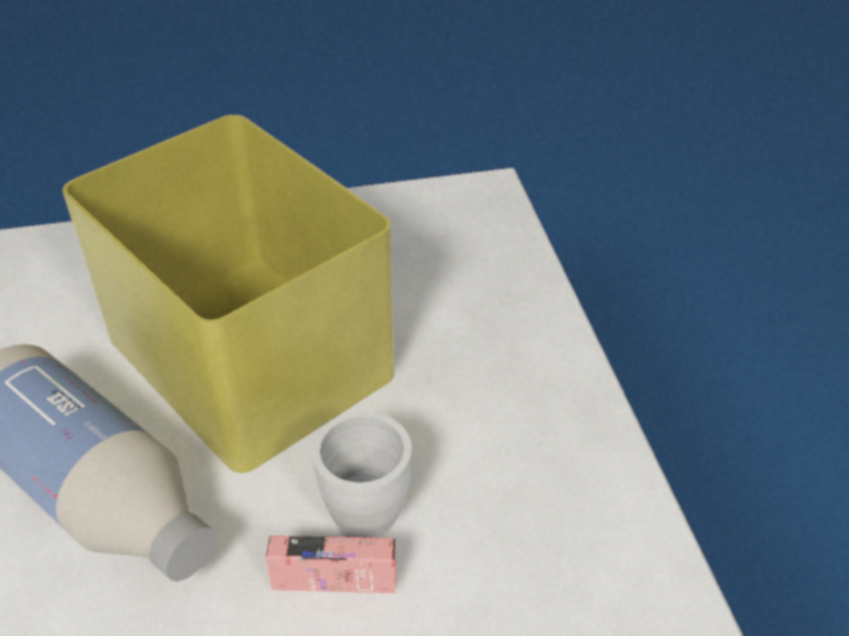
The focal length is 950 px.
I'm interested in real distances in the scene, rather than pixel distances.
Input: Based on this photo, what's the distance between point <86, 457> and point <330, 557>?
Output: 127 mm
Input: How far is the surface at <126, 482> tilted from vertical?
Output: 60°
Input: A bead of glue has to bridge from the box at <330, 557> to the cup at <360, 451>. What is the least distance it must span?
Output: 14 mm
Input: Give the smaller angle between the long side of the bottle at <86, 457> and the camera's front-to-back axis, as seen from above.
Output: 49°
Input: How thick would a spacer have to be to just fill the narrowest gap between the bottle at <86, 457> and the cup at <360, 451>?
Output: 55 mm
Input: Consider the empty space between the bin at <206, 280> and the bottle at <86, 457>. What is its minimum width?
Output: 27 mm
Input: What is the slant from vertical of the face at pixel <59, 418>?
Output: 86°
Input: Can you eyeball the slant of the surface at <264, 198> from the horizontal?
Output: 90°
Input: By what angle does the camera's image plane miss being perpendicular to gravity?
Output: 47°
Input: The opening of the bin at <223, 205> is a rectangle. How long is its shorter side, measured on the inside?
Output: 115 mm
